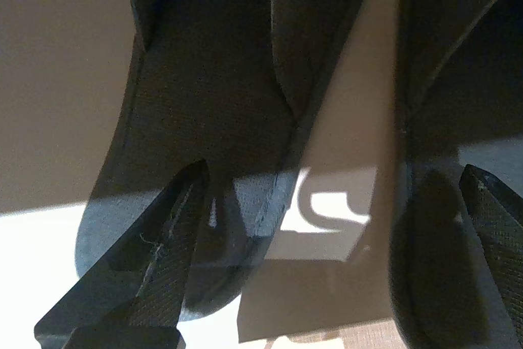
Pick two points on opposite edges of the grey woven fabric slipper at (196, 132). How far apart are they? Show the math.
Physical size: about 8.6 cm
Endpoints: (123, 106), (297, 169)
Size in the image = sqrt((297 - 123)^2 + (169 - 106)^2) = 185 px
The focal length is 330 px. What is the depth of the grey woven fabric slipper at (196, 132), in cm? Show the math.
Distance = focal length * physical size / size in the image = 330 * 8.6 / 185 = 15.3 cm
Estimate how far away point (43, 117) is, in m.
0.149
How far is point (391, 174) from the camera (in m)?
0.149
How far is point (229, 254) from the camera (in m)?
0.144
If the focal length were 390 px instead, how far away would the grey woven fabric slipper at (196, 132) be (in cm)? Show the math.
Distance = focal length * physical size / size in the image = 390 * 8.6 / 185 = 18.1 cm
